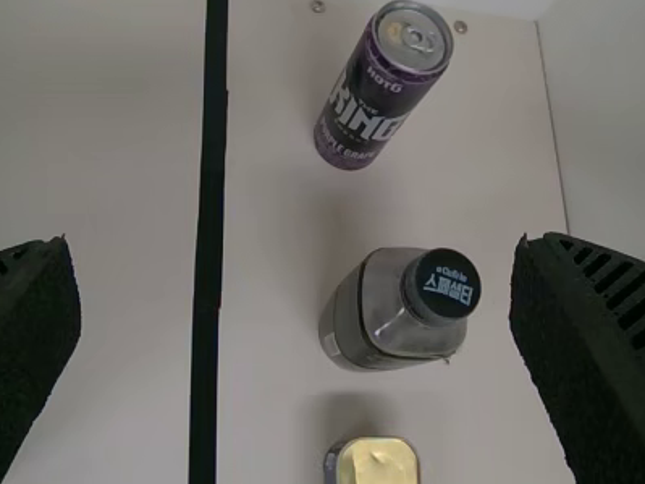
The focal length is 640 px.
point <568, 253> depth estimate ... 9.9 cm
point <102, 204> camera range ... 46.5 cm
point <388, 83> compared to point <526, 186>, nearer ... Point <388, 83>
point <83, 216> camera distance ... 46.0 cm
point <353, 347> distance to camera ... 39.9 cm
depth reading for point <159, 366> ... 44.3 cm
